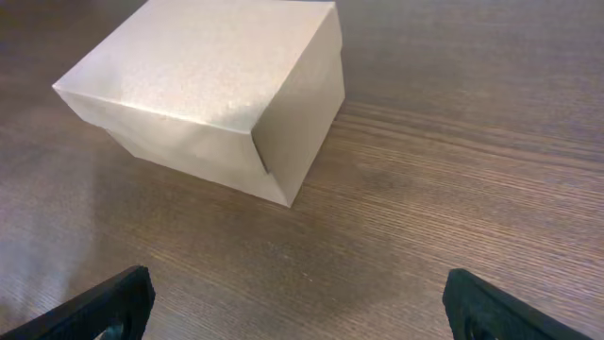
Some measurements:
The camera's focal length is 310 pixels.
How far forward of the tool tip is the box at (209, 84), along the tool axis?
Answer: 5.5 inches
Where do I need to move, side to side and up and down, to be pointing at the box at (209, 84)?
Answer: left 2.4 inches, then up 1.5 inches
